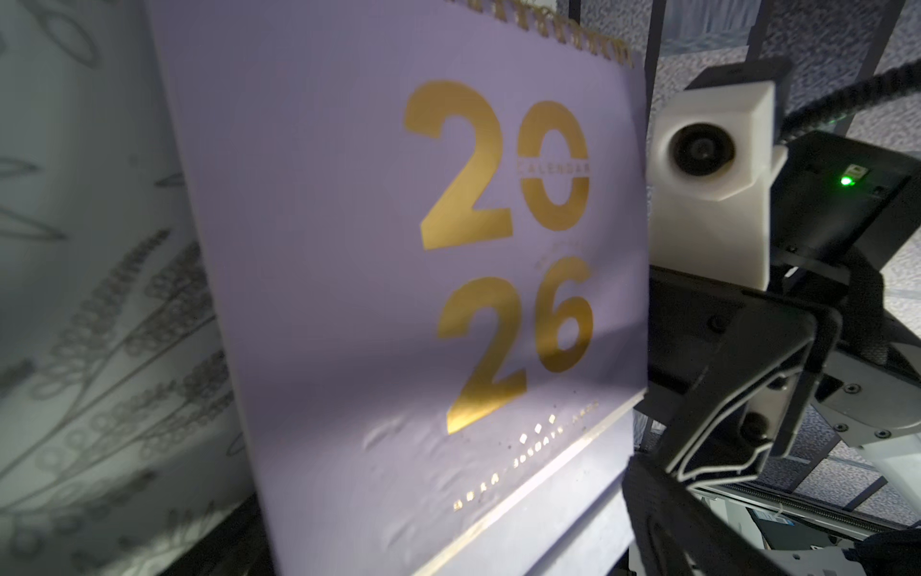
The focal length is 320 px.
(1) So if I just push forward from here, do I pass within 4.5 cm of the gold spiral binding near (583, 42)? Reply YES or NO.
Solution: NO
(2) What is the distance between the camera and the gold spiral binding near (583, 42)?
Solution: about 8.5 cm
